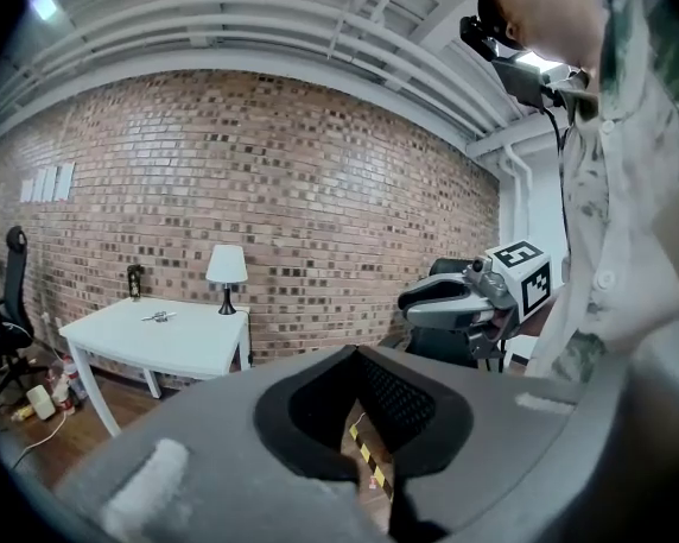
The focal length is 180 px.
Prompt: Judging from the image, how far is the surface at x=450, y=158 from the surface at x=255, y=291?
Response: about 205.2 centimeters

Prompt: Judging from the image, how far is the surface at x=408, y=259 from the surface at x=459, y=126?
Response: about 164.3 centimeters

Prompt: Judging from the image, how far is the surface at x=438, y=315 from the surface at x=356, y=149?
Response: about 128.7 centimeters

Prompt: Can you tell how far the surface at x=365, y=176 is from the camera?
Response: about 113.9 centimeters

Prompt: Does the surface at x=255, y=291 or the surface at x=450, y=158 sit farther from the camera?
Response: the surface at x=450, y=158

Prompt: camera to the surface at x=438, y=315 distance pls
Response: about 18.2 centimeters

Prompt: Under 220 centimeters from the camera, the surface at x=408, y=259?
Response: yes

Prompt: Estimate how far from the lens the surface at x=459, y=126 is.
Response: about 134.2 centimeters

